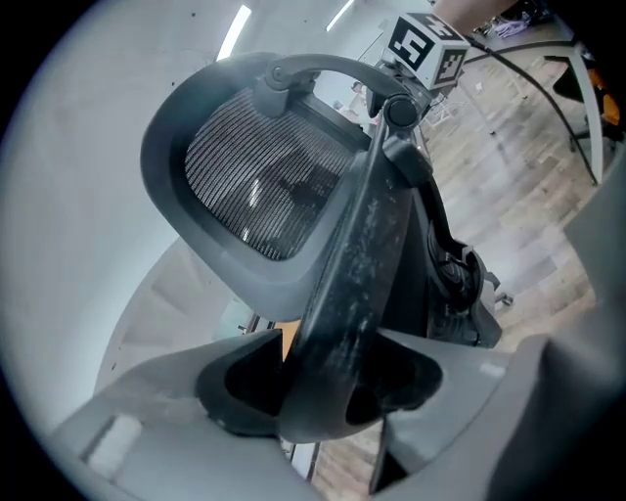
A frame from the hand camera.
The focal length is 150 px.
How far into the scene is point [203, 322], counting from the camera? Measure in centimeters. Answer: 426.3
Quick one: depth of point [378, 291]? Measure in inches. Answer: 3.8
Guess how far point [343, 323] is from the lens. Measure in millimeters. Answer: 91
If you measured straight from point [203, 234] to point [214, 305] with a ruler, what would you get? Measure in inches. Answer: 242.7
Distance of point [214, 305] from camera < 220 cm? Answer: no
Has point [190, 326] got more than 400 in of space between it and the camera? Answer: no
